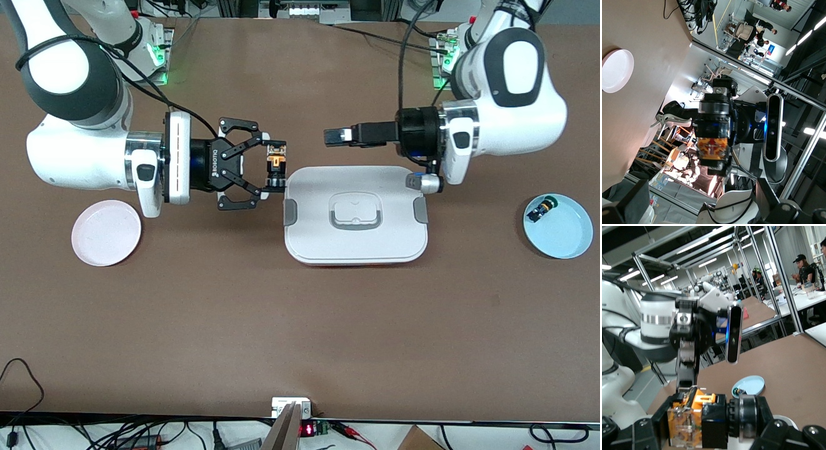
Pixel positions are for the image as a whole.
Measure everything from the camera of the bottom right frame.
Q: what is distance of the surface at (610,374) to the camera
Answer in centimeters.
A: 75.5 centimeters
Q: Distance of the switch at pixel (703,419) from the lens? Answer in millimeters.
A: 124 millimeters
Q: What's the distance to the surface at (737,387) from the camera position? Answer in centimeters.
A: 99.5 centimeters
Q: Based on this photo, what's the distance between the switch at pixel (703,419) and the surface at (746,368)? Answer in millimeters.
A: 1086 millimeters
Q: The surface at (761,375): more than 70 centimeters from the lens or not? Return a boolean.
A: true
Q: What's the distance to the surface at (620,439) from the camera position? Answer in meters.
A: 0.109 meters
